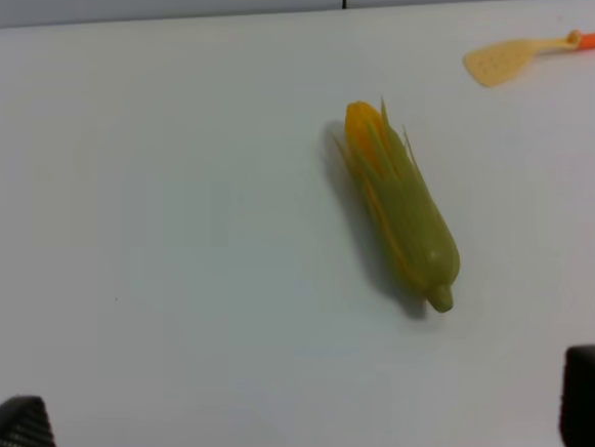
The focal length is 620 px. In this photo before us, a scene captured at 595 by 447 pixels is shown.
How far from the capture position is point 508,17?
67.4 cm

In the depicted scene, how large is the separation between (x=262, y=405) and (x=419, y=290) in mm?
131

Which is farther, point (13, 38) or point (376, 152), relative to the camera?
point (13, 38)

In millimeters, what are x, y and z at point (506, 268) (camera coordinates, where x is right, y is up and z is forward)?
(156, -33, 465)

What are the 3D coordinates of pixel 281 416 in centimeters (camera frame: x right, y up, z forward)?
(-1.1, -12.5, 40.0)

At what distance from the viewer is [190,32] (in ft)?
2.230

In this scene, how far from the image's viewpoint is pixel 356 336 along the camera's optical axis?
436 mm

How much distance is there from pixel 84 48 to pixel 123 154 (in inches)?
6.84

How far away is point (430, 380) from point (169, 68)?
41.1 cm

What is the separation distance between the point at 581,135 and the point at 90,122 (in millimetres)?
444

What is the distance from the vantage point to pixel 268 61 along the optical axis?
2.114ft

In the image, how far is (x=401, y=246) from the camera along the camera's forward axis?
0.439m

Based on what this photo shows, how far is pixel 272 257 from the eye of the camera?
482 mm

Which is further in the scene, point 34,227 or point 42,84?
point 42,84

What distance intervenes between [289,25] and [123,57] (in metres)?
0.180

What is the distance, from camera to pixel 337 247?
0.487 meters

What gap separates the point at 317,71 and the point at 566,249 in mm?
298

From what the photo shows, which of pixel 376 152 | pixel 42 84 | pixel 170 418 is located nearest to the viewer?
pixel 170 418

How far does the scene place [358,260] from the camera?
478mm

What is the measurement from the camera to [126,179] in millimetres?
539

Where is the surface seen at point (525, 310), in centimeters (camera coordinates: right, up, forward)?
(16.2, -6.1, 44.1)

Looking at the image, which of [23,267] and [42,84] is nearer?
[23,267]

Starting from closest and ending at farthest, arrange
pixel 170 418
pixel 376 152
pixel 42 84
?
pixel 170 418
pixel 376 152
pixel 42 84
